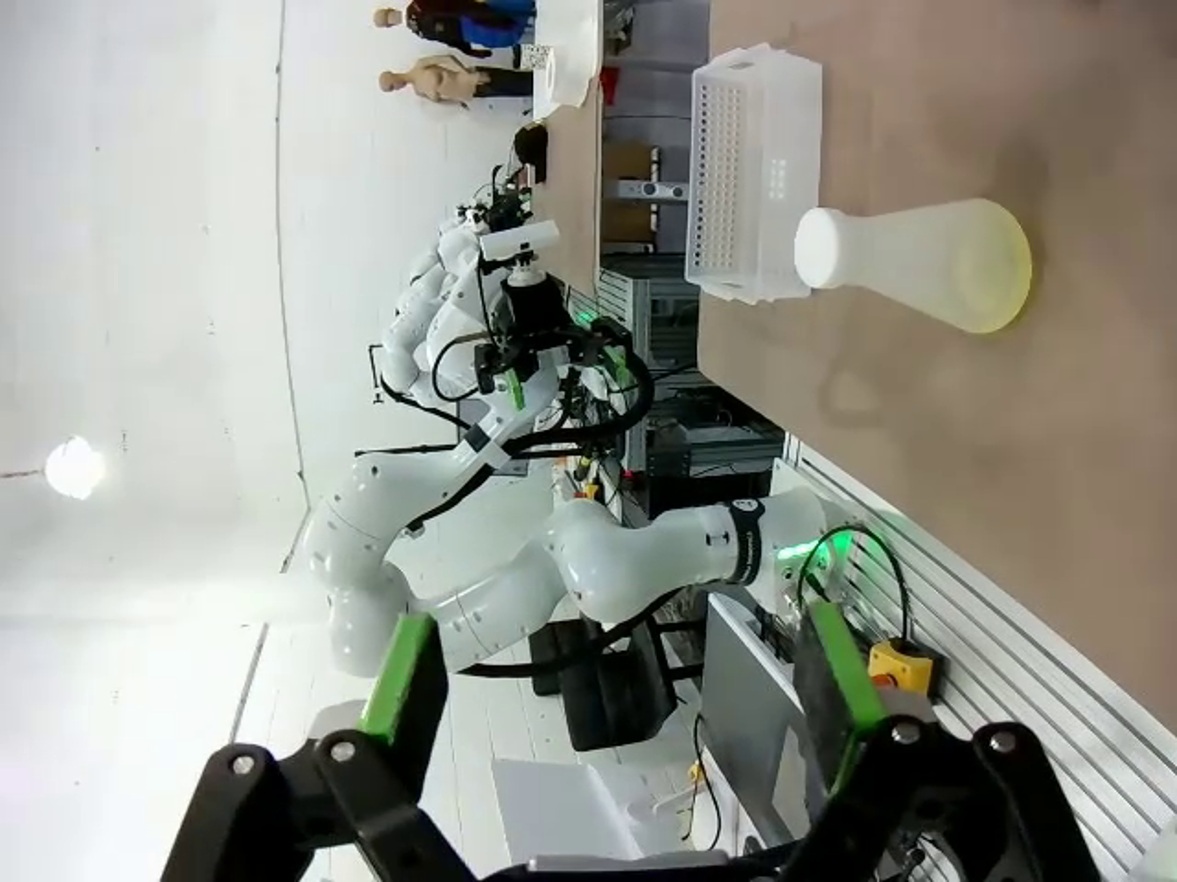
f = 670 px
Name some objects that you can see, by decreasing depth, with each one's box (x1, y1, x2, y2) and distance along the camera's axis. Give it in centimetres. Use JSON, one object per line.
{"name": "black office chair", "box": [530, 619, 704, 752], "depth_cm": 269.9}
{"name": "white plastic basket", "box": [686, 44, 822, 303], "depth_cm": 75.9}
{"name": "white plastic bottle", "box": [794, 198, 1032, 333], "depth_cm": 39.0}

